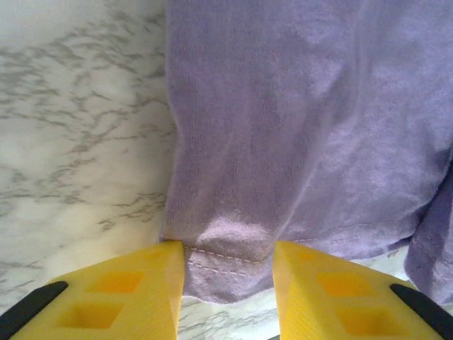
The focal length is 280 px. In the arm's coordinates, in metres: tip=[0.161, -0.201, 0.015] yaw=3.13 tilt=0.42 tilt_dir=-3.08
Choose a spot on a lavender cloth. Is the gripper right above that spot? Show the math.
Lavender cloth: at (312, 104)
Where the gripper would land: (227, 254)
Offset right in the image ≈ 0.028 m
Offset up in the image ≈ 0.048 m
Image right, in the arm's axes = (cos(yaw), sin(yaw)) = (cos(3.13), sin(3.13)) = (-1.000, 0.012)
Image up, in the arm's axes = (-sin(yaw), cos(yaw)) = (-0.012, -1.000)
Move = offset right × image right + offset up × image up = 0.028 × (-1.000, 0.012) + 0.048 × (-0.012, -1.000) = (-0.029, -0.048) m
New position = tip + move = (0.161, -0.201) + (-0.029, -0.048) = (0.132, -0.249) m
Distance to move = √((-0.029)² + (-0.048)²) = 0.056 m
Lined up (within 0.02 m)? 0.056 ≥ 0.02, so no
